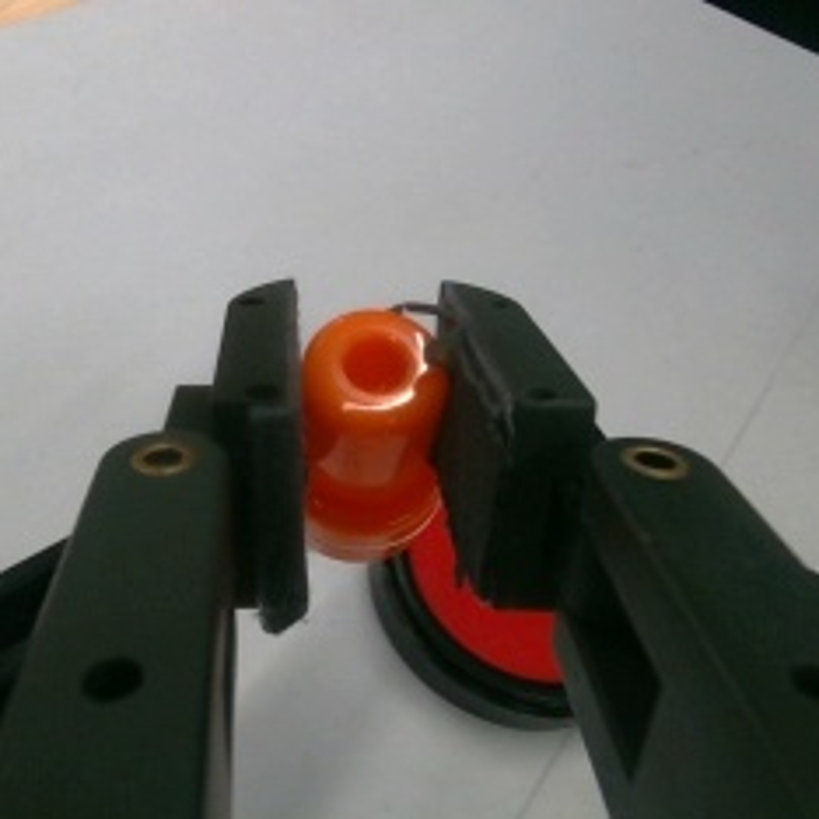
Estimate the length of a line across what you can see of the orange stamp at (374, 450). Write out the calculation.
Physical size ≈ 3.5 cm
Edges: (374, 309), (374, 558)
Size in pixels = 558 - 309 = 249 px
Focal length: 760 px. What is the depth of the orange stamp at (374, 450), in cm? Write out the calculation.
Depth = focal length * physical size / size in pixels = 760 * 3.5 / 249 = 10.7 cm
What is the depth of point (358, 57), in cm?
31.7
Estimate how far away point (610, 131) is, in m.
0.319
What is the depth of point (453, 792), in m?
0.150
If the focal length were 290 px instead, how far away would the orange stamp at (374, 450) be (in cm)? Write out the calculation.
Depth = focal length * physical size / size in pixels = 290 * 3.5 / 249 = 4.1 cm
